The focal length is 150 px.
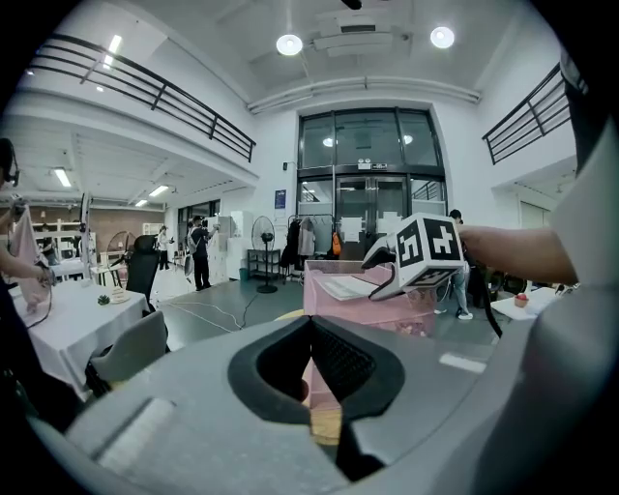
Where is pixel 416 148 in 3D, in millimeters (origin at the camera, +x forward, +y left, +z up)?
(2550, -2498, 2252)

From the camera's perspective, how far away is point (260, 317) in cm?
182.8

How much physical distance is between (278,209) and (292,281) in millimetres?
1711

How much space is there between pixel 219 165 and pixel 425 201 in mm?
4301

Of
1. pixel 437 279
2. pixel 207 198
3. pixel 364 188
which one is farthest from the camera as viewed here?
pixel 207 198

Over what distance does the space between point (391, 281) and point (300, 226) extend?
282.0 centimetres

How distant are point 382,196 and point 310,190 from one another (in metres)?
1.636

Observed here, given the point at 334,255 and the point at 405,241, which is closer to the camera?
the point at 405,241

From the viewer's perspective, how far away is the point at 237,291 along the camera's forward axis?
2.682m

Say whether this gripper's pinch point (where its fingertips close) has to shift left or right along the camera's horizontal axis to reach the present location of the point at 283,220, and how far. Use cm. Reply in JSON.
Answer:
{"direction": "left", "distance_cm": 57.2}

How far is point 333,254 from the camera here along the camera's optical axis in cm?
286.5

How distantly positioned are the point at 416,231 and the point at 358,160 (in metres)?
3.508

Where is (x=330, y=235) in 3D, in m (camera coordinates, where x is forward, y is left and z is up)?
(3.164, -0.478, 0.218)

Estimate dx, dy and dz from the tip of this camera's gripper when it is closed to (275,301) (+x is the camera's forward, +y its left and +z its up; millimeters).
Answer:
(2218, 567, -887)

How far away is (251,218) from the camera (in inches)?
138.10

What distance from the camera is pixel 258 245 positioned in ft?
9.435

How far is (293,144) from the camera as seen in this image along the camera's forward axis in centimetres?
309.1

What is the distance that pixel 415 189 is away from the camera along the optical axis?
263.9cm

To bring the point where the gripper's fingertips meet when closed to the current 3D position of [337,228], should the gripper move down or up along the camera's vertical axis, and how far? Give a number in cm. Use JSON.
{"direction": "up", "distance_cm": 42.5}

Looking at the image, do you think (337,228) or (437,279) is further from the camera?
(337,228)

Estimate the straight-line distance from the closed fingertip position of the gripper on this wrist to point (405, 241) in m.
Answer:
0.155

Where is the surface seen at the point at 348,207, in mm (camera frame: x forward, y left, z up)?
(3110, -889, 842)

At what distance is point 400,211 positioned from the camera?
277.8 centimetres

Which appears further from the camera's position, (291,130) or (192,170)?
(291,130)

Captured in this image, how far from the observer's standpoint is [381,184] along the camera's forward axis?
9.368ft

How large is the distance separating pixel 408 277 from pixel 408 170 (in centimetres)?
356.6

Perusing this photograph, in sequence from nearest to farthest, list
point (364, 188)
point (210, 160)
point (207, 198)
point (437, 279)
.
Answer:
point (437, 279), point (210, 160), point (364, 188), point (207, 198)
